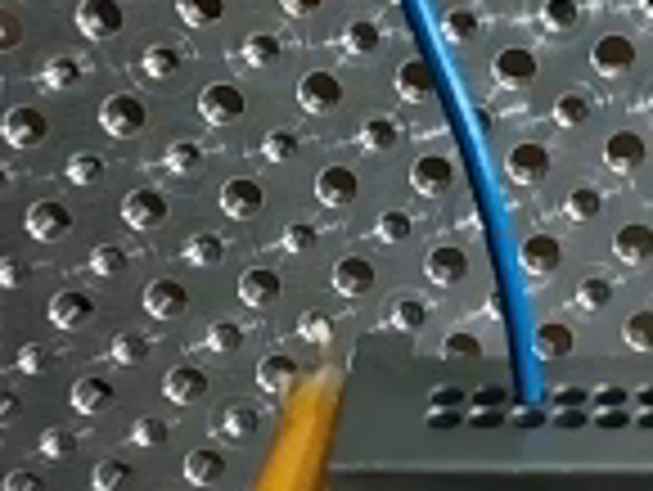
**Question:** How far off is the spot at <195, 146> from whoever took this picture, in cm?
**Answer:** 28.5 centimetres

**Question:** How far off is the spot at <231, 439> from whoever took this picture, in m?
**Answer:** 0.305 metres

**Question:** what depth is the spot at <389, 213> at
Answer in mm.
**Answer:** 283 millimetres

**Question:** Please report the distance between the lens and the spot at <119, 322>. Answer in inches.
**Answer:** 11.8 inches

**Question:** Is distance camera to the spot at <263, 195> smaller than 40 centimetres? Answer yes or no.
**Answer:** yes

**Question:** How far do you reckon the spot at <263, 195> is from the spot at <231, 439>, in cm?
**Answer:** 5.7 centimetres

